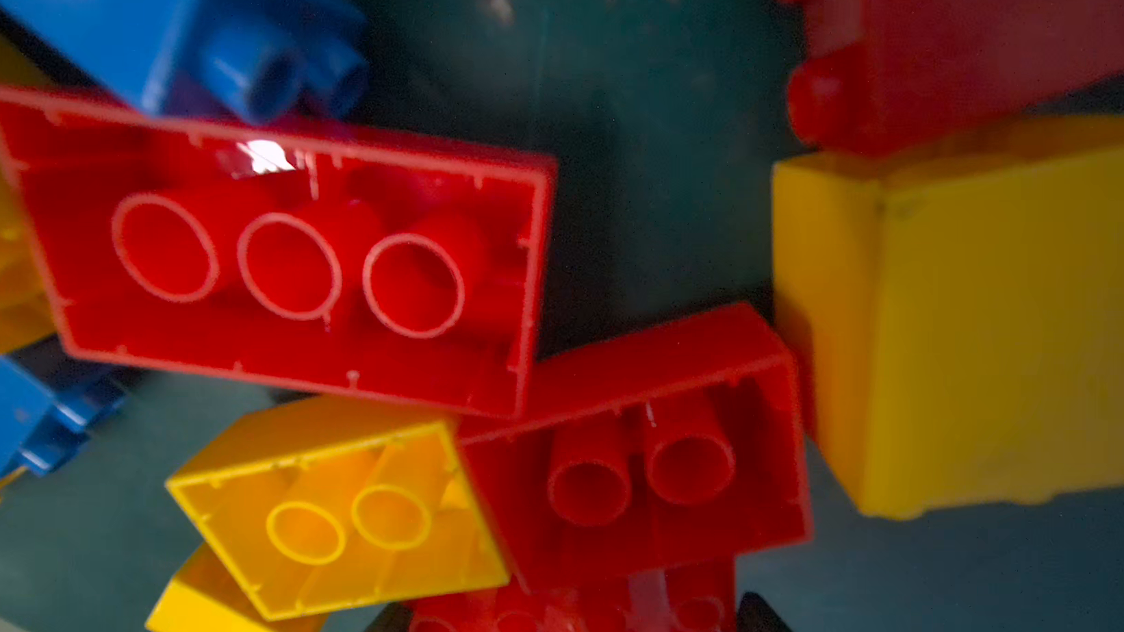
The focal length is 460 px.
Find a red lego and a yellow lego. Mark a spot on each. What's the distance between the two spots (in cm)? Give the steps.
Red lego: at (252, 273), depth ≈ 5.9 cm
Yellow lego: at (325, 496), depth ≈ 7.7 cm
Difference across the image ≈ 3.1 cm
Depth difference = 7.7 - 5.9 = 1.8 cm
Distance = √(difference across the image² + depth difference²) = √(3.1² + 1.8²) = 3.6 cm
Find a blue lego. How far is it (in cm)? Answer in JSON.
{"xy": [188, 47], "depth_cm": 4.7}
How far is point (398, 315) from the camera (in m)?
0.061
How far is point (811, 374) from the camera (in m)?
0.068
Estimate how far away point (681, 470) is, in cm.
7.3
